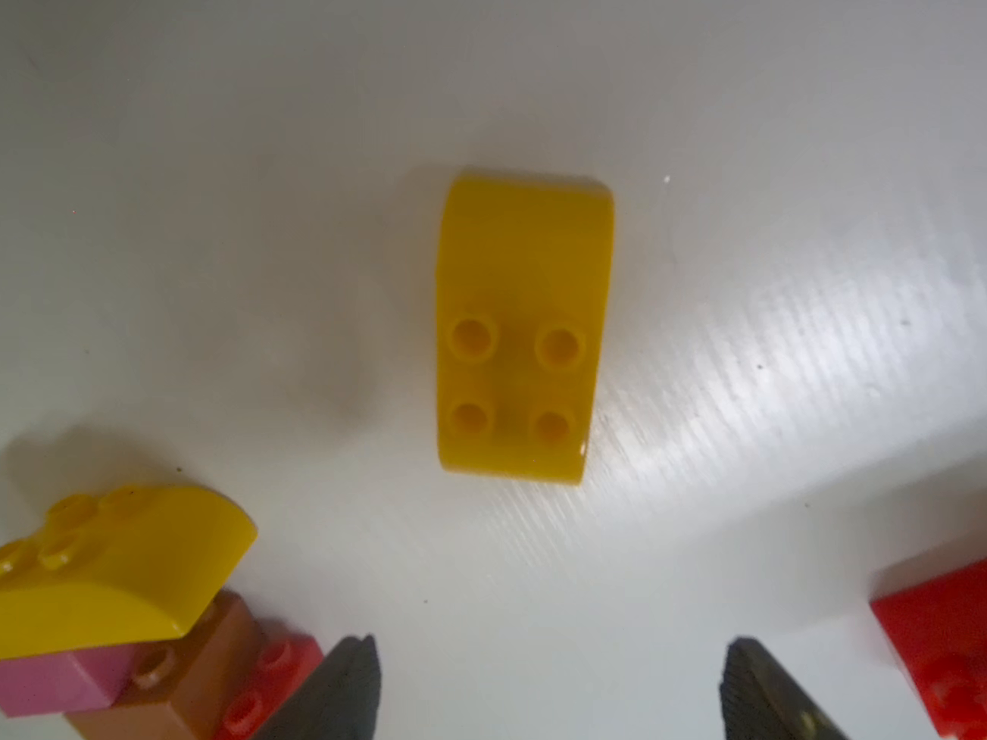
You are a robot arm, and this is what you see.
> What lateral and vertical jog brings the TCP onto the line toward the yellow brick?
Left by 0.5 cm, up by 5.4 cm
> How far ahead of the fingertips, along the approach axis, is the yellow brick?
2.7 cm
